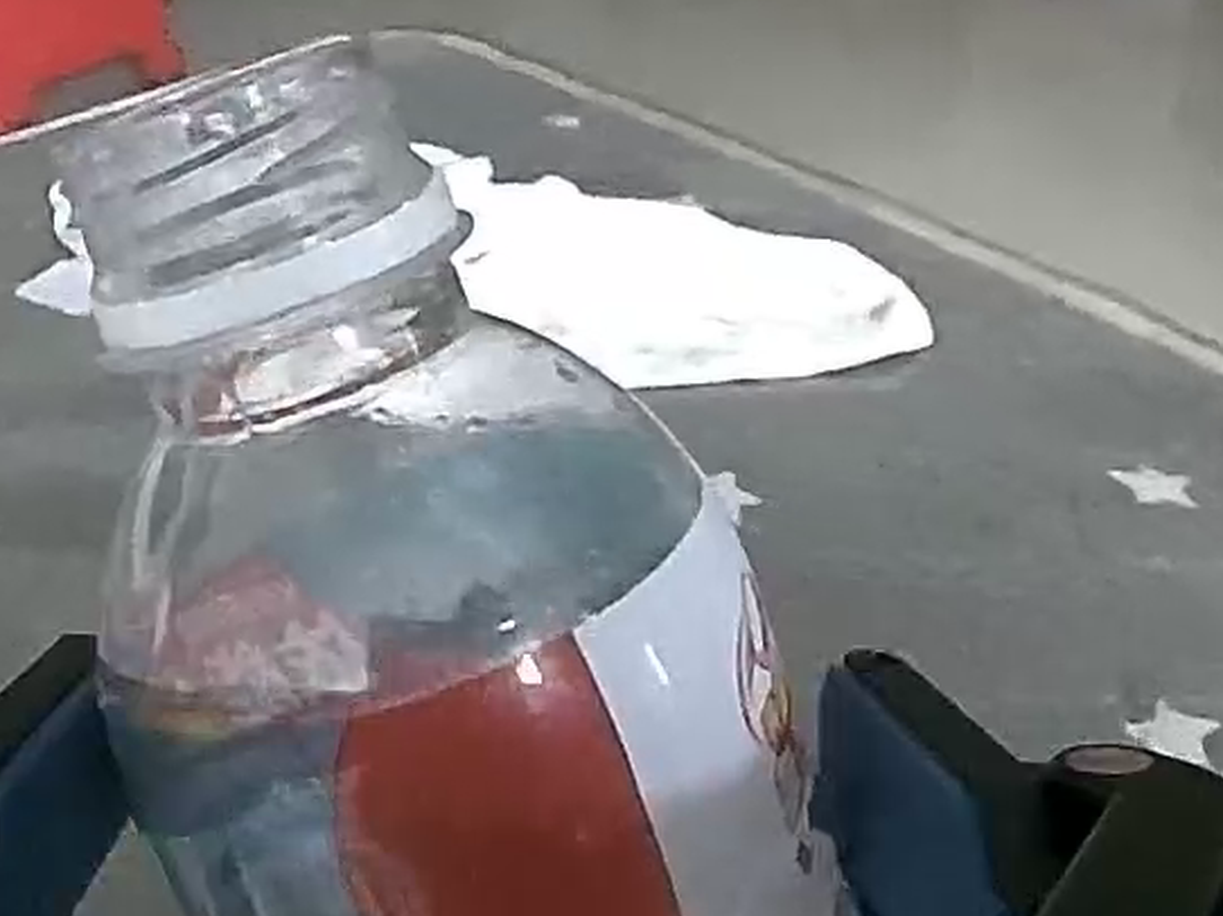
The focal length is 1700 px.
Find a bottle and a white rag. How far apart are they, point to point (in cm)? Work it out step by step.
Bottle: pixel (456, 734), depth ≈ 11.4 cm
White rag: pixel (657, 296), depth ≈ 52.2 cm
Difference in the image plane ≈ 6.3 cm
Depth difference = 52.2 - 11.4 = 40.8 cm
Total distance = √(difference in the image plane² + depth difference²) = √(6.3² + 40.8²) = 41.3 cm
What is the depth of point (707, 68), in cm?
268.5
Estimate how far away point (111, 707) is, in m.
0.126
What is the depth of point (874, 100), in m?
2.591
